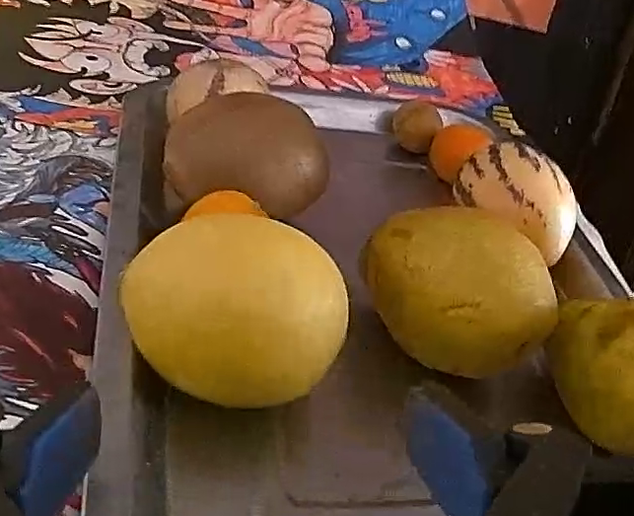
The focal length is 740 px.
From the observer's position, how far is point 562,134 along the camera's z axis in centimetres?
120.0

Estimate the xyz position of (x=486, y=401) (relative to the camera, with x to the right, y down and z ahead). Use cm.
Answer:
(5.7, 4.8, 23.7)

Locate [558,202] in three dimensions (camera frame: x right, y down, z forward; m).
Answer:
(0.097, -0.021, 0.283)

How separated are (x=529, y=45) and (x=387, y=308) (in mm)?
991

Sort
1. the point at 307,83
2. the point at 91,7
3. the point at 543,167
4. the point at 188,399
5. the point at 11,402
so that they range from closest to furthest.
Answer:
1. the point at 11,402
2. the point at 188,399
3. the point at 543,167
4. the point at 307,83
5. the point at 91,7

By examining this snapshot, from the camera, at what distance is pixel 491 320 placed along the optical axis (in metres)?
0.22

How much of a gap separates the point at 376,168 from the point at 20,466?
10.99 inches

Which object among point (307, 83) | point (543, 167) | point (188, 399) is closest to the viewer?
point (188, 399)

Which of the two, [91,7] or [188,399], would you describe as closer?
[188,399]

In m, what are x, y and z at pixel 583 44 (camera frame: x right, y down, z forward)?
(0.442, -0.341, 1.110)

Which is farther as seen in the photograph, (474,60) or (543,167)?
(474,60)

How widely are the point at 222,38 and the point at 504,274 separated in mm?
321

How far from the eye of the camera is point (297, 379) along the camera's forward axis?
189mm

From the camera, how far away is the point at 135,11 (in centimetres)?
48.7

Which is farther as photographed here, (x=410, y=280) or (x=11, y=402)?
(x=410, y=280)

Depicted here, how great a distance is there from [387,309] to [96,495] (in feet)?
0.36

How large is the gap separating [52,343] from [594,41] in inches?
44.17

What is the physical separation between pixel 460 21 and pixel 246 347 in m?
0.43

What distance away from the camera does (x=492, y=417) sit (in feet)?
0.76

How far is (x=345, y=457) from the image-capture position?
8.11 inches

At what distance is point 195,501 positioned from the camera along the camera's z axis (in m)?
0.18

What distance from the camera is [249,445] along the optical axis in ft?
0.66

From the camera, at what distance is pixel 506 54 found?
1.11m
